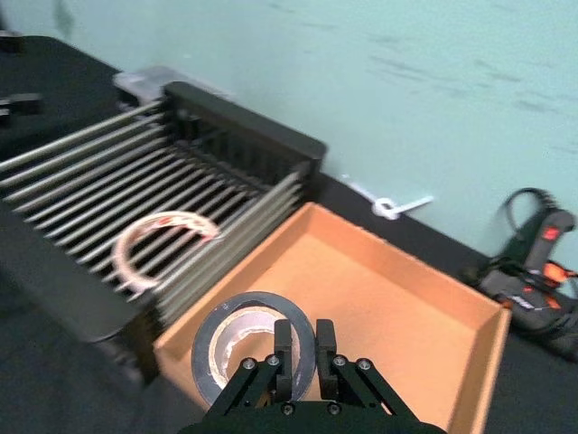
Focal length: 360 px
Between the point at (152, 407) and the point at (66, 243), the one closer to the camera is the point at (152, 407).
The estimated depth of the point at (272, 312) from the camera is 18 centimetres.
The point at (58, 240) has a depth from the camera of 33 centimetres.
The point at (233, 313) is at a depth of 18 centimetres.
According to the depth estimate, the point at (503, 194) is 35 centimetres from the camera.
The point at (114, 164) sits 39 centimetres from the camera.
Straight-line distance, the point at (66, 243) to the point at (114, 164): 11 centimetres.
